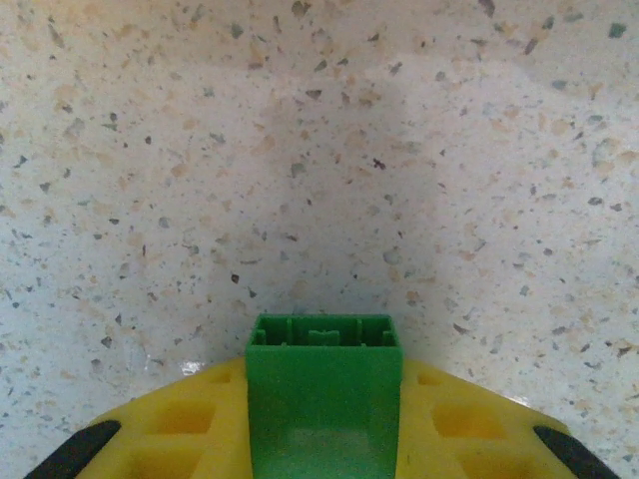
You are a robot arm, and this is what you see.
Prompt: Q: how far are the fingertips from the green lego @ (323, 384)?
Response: Roughly 1.6 cm.

